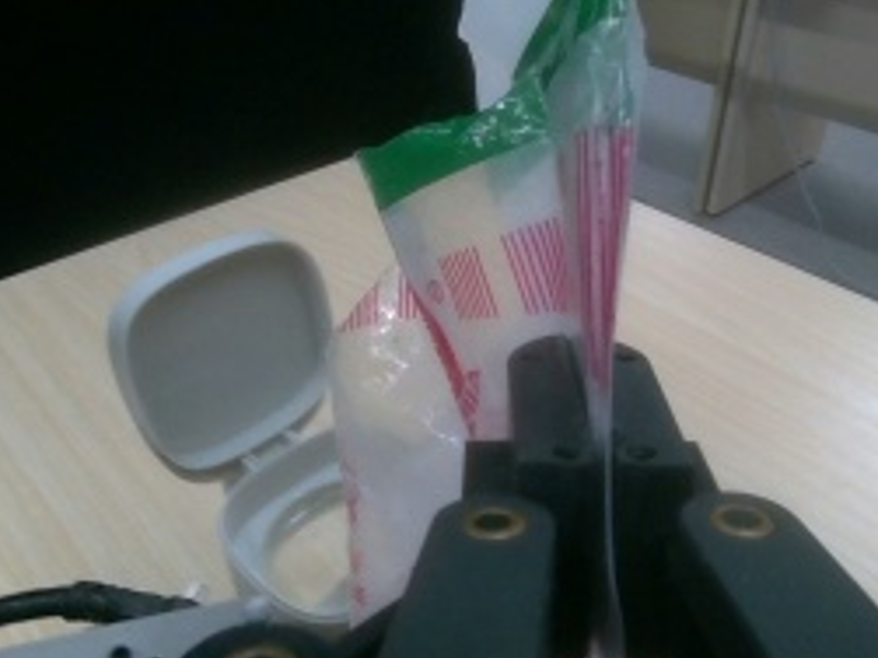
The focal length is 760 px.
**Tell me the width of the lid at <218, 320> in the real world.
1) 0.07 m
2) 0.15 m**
1

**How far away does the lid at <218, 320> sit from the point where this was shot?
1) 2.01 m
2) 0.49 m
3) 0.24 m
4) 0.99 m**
3

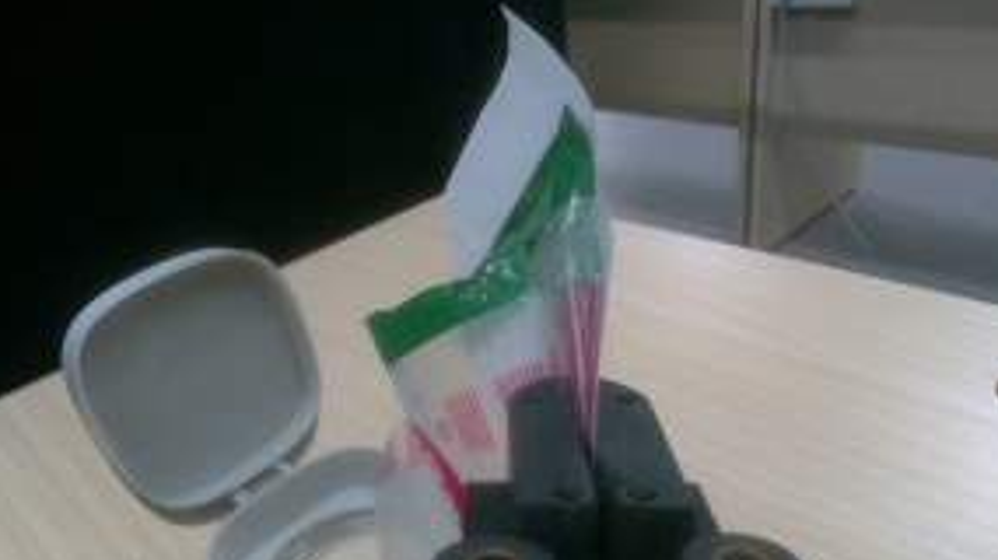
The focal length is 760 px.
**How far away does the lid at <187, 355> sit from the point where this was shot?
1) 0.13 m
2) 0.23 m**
2

